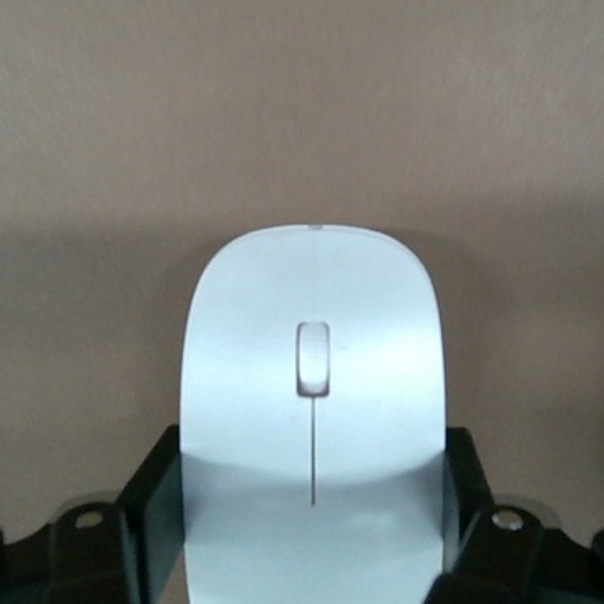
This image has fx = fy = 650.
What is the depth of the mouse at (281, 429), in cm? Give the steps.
Actual size: about 5.7 cm
Endpoints: (182, 429), (443, 429)
Apparent size = 443 - 182 = 261 px
Distance = focal length * actual size / apparent size = 650 * 5.7 / 261 = 14.2 cm
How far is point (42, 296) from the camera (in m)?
0.161
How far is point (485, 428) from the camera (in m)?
0.169
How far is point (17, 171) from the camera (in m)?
0.158
